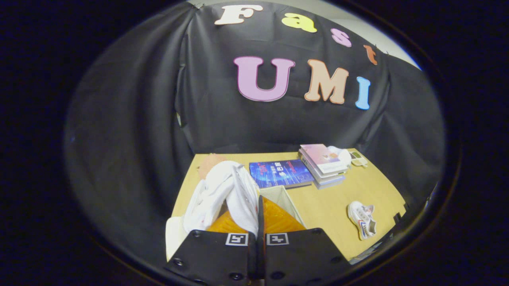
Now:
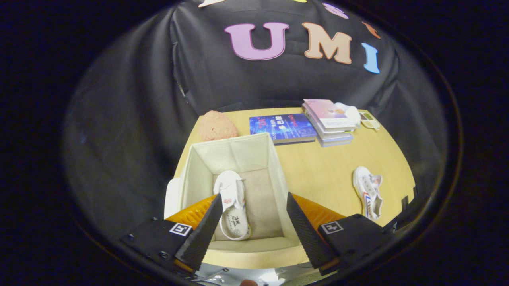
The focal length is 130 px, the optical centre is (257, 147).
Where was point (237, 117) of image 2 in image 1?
[235, 159]
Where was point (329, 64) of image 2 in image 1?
[324, 105]
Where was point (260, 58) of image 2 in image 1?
[262, 99]
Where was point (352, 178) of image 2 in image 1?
[347, 212]
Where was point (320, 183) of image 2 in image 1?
[320, 222]
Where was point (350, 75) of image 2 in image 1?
[341, 115]
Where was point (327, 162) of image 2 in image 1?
[325, 202]
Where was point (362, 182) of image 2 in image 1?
[356, 212]
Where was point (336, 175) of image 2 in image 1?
[334, 213]
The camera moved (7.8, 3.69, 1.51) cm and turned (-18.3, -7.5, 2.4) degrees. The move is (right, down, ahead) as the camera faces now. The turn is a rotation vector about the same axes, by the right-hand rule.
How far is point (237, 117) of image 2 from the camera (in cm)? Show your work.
Same point in image 1: (235, 159)
Lens distortion: too large to triangulate
Depth by eye ≈ 64.7 cm
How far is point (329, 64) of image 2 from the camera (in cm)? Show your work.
Same point in image 1: (324, 105)
Lens distortion: too large to triangulate
Depth by eye ≈ 53.0 cm
